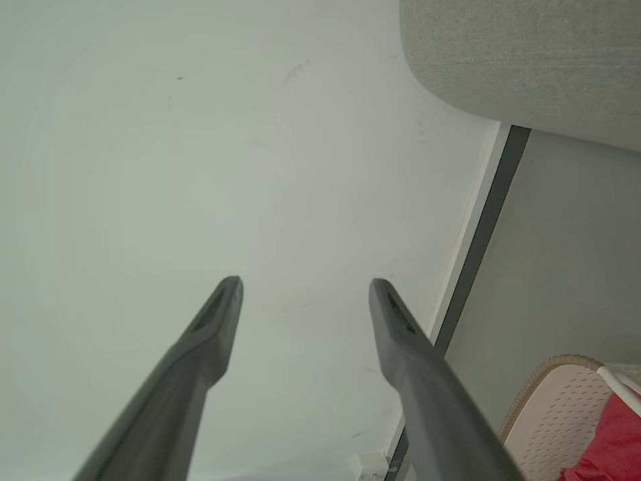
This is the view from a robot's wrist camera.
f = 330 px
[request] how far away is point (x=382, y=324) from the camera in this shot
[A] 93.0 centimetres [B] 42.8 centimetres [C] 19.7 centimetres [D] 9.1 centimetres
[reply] D
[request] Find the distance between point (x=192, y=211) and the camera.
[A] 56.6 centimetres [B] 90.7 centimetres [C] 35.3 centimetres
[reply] A
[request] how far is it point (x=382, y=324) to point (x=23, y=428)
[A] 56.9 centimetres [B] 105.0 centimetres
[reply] B
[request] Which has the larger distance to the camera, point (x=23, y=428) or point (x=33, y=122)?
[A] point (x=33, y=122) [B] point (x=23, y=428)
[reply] B
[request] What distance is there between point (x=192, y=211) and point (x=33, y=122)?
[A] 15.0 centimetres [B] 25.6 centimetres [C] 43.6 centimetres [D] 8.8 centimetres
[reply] B
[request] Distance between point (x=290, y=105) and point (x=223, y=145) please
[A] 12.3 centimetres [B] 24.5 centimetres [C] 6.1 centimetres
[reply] A
